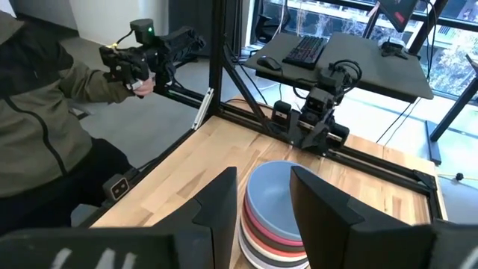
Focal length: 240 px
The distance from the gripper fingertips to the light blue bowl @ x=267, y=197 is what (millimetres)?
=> 313 millimetres
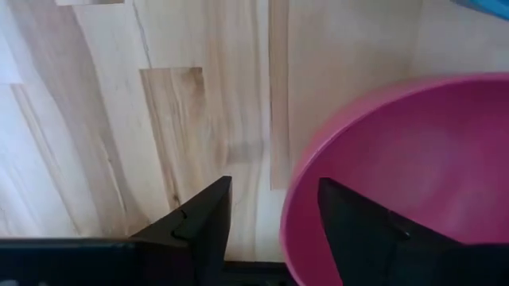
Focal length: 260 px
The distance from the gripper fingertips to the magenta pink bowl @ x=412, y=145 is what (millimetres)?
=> 109 millimetres
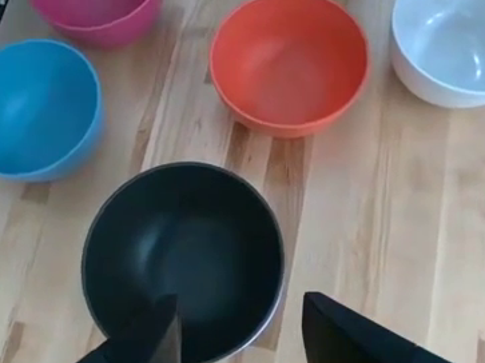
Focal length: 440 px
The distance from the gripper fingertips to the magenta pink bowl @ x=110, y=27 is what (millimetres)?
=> 410 millimetres
